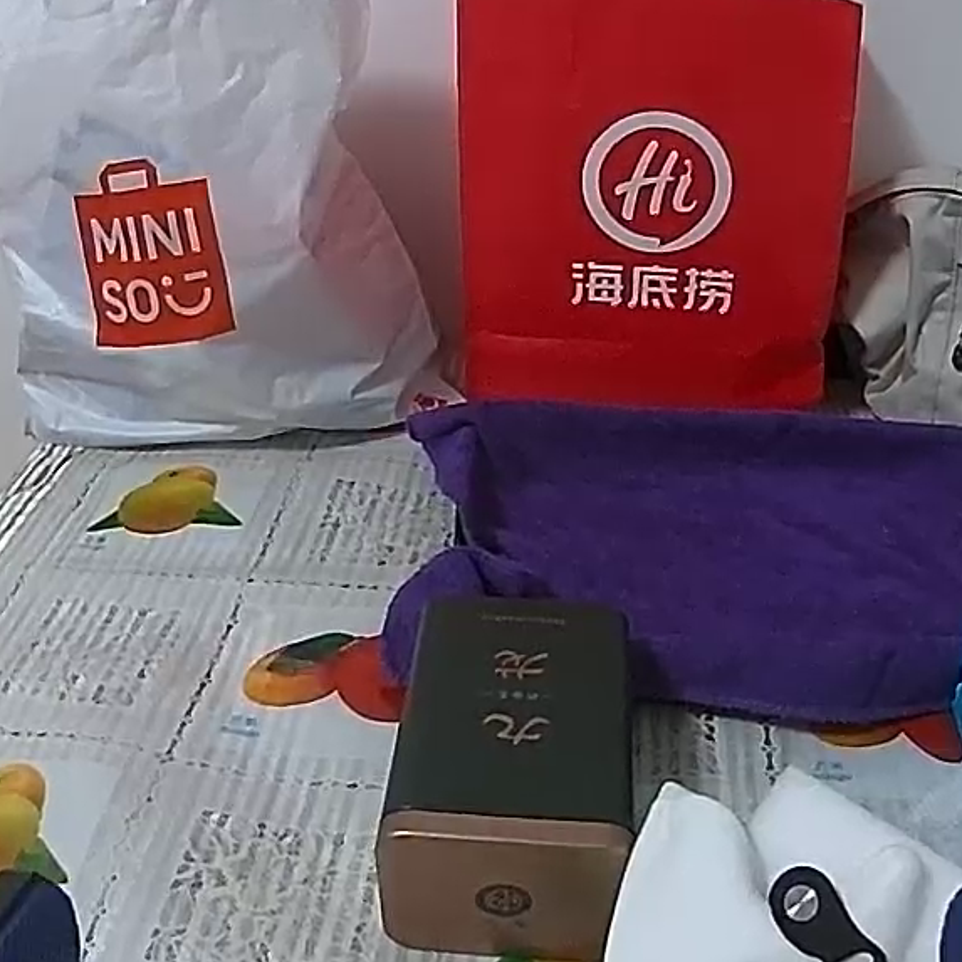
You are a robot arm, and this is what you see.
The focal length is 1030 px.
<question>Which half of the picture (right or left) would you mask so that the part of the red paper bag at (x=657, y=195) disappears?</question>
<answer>Right.</answer>
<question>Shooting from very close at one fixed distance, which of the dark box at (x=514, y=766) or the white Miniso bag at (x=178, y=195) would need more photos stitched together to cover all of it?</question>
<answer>The white Miniso bag.</answer>
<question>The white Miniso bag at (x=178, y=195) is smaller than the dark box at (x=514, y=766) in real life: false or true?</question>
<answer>False.</answer>
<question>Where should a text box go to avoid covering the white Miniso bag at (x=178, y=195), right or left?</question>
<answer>Right.</answer>
